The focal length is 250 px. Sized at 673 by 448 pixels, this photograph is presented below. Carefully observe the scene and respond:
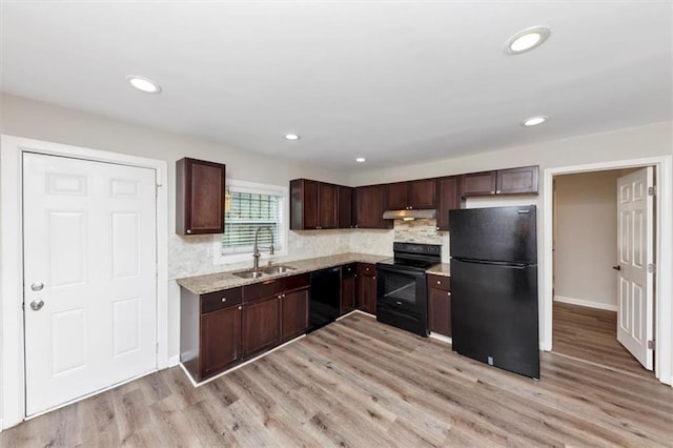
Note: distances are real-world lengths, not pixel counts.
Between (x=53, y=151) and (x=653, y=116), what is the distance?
16.5 ft

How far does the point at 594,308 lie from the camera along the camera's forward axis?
4.21 m

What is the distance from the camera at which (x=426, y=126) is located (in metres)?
2.47

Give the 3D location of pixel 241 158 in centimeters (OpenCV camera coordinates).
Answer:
(-123, -85, 325)

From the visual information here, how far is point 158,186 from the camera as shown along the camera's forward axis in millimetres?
2539

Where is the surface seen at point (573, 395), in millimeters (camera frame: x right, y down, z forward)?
(2057, 1491, 2184)

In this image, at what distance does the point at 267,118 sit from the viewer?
7.40ft

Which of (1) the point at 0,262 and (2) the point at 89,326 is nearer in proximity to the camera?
(1) the point at 0,262

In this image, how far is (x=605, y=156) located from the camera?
2.62m

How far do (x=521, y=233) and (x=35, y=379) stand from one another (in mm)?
4359

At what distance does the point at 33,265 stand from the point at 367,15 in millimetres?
2906

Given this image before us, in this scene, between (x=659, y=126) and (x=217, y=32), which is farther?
(x=659, y=126)

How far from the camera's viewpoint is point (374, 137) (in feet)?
9.14

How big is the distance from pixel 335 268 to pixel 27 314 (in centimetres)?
301

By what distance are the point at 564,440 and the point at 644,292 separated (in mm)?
1924

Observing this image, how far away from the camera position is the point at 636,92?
1.80 meters

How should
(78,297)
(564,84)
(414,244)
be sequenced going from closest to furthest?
(564,84) → (78,297) → (414,244)

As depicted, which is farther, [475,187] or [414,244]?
[414,244]

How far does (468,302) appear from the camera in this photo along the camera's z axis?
2.81 meters

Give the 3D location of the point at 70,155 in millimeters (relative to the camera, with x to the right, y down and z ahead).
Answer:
(-2192, -569, 2078)

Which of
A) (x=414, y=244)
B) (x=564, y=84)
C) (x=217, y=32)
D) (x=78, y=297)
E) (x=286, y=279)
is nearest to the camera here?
(x=217, y=32)

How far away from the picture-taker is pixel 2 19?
1160 mm

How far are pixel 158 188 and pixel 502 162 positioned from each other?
404cm
